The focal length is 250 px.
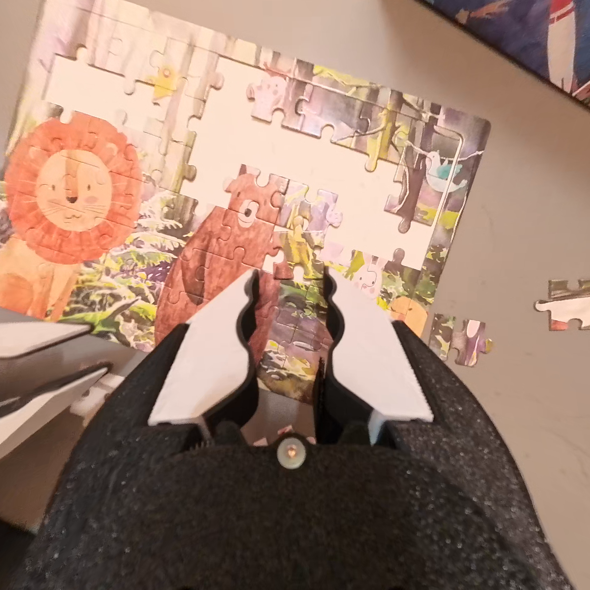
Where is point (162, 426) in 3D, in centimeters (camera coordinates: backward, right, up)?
(-6.1, -3.3, -3.2)

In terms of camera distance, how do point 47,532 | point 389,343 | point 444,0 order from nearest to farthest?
point 47,532
point 389,343
point 444,0

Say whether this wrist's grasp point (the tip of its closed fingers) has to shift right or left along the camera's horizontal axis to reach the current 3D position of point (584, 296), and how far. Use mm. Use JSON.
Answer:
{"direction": "right", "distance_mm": 196}

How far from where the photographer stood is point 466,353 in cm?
16.9

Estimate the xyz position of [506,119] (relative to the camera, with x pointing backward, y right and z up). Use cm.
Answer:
(-16.4, 14.0, 11.6)

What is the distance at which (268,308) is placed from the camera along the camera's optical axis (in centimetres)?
16.9

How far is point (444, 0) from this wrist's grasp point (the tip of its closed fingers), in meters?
0.193

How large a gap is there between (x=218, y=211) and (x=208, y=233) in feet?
0.053

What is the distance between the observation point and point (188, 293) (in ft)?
0.553

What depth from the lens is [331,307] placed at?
0.345ft

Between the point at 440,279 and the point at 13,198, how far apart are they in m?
0.292

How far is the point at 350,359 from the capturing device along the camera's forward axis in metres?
0.078

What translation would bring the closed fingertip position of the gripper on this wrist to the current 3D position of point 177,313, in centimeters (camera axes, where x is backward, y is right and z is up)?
(-1.7, -8.0, -2.8)

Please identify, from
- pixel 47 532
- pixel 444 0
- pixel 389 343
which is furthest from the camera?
pixel 444 0

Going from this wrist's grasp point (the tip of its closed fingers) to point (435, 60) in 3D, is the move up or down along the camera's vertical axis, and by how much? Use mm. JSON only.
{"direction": "up", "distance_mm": 139}

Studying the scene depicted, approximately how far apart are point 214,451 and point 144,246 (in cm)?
15.7

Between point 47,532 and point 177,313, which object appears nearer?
point 47,532

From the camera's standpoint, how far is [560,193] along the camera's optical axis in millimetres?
165

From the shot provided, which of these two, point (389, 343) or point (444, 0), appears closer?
point (389, 343)

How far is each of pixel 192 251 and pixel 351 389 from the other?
14.2 cm

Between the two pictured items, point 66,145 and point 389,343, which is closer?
point 389,343

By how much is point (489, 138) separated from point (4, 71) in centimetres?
32.3

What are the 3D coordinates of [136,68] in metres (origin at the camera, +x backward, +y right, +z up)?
(-0.163, -0.104, 0.149)

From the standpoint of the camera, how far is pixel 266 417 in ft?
0.563

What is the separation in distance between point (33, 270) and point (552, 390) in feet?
1.192

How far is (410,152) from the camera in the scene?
165 mm

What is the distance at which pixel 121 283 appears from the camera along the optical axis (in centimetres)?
16.8
